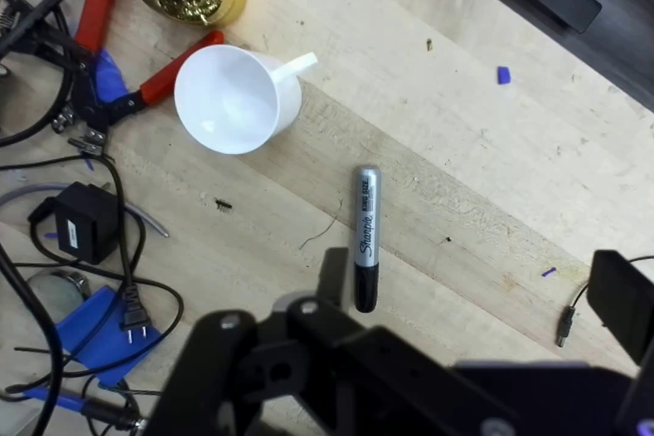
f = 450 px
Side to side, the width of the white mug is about 9.5 cm.
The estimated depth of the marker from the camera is 39.5 cm.
